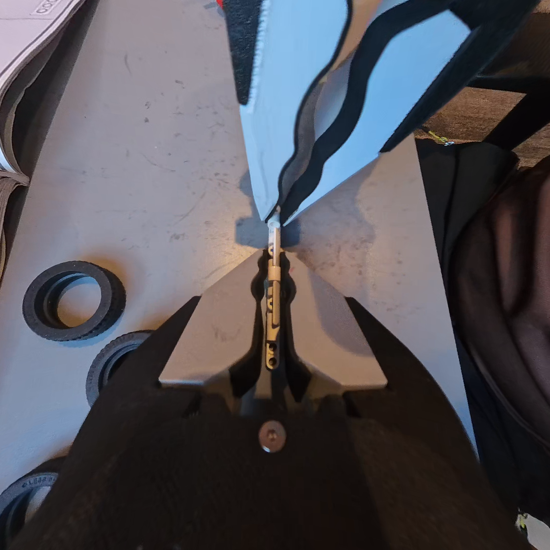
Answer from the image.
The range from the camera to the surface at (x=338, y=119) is 10.1 centimeters.
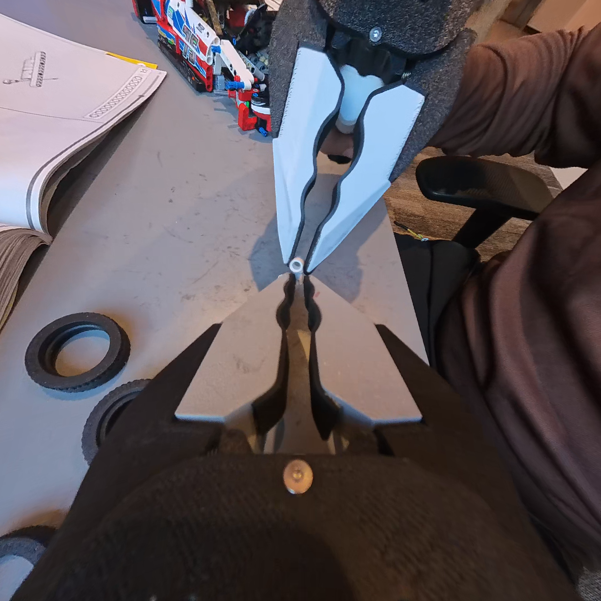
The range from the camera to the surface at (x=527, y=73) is 24.4 centimeters.
